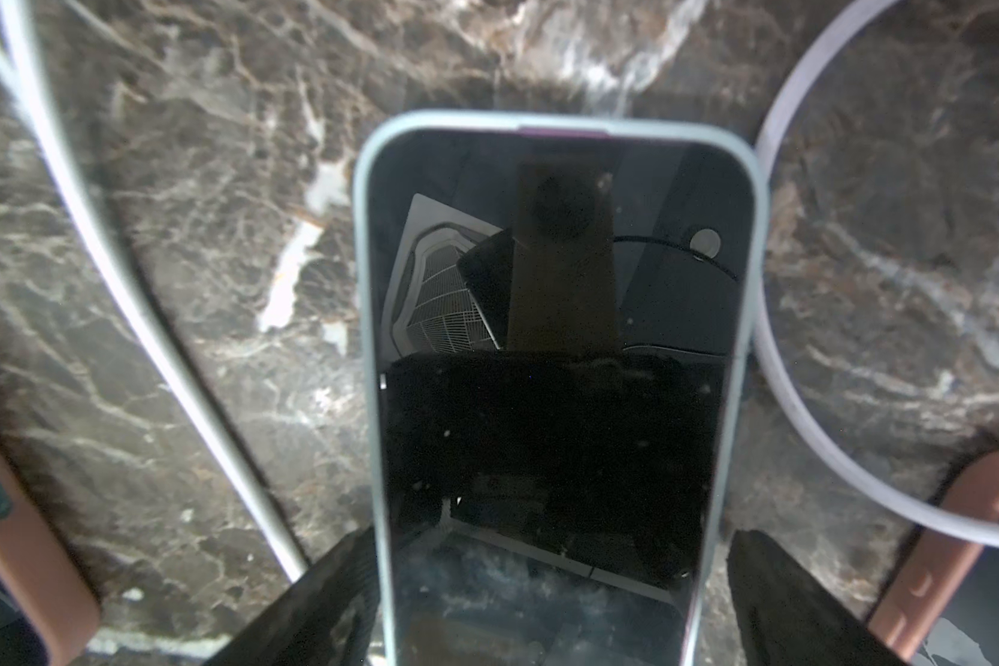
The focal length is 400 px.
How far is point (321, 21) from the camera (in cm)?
7.6
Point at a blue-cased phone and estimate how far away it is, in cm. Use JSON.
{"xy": [553, 321], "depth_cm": 7.9}
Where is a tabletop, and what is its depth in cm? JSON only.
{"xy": [167, 257], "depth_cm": 8.8}
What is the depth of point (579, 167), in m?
0.076
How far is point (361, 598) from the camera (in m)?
0.085
